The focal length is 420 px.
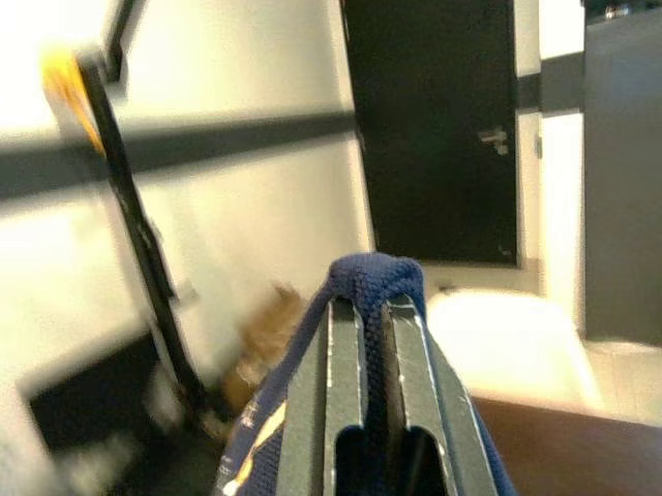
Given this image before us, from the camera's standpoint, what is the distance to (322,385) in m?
0.07

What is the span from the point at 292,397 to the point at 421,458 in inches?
0.94

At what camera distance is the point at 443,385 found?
0.249ft

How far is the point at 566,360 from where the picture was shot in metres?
0.74

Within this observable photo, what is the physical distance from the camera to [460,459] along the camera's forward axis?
6.5 centimetres

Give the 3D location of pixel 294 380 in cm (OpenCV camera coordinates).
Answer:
(-0.7, 2.4, 7.7)

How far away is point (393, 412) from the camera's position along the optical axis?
73mm

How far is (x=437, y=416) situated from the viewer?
0.07 m

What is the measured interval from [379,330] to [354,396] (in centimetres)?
2.0

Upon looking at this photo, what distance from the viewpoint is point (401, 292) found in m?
0.10

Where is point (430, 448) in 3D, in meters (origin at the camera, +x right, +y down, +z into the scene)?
(0.016, 0.033, 0.068)

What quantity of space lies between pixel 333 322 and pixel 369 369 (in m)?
0.01

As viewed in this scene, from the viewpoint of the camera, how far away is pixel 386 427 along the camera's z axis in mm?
79

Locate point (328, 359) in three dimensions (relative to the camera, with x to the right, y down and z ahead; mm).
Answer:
(-1, 21, 79)

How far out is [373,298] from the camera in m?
0.09

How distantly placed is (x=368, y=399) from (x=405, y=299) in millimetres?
23

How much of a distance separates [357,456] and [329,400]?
0.01 m
